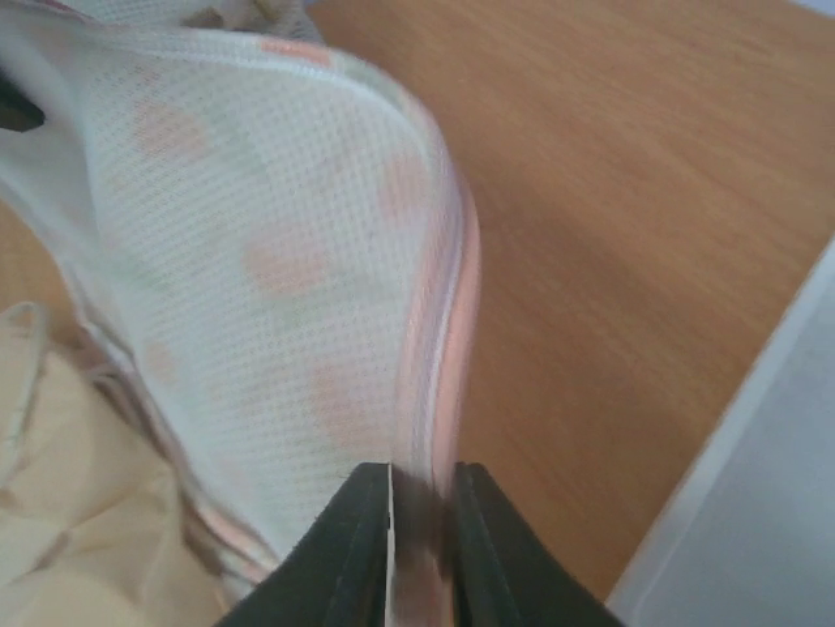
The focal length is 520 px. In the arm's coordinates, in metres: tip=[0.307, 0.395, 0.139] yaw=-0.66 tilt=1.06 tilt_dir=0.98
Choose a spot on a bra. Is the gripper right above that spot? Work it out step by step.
Bra: pixel (78, 524)
Going straight down, the gripper lands at: (417, 491)
Gap right in the picture ≈ -0.145 m
Gap up in the picture ≈ 0.016 m (as if seen from straight overhead; perspective puts the point's pixel below the landing spot)
Picture right, in the arm's axes = (cos(yaw), sin(yaw)) = (cos(-0.66), sin(-0.66)) = (0.790, -0.613)
Picture up, in the arm's axes = (-sin(yaw), cos(yaw)) = (0.613, 0.790)
Move = gap right × picture right + gap up × picture up = -0.145 × (0.790, -0.613) + 0.016 × (0.613, 0.790) = (-0.105, 0.102) m
Goal = tip + move = (0.307, 0.395) + (-0.105, 0.102) = (0.202, 0.497) m
Length of the move = √((-0.105)² + 0.102²) = 0.146 m
Lined up (within 0.02 m)? 0.146 ≥ 0.02, so no
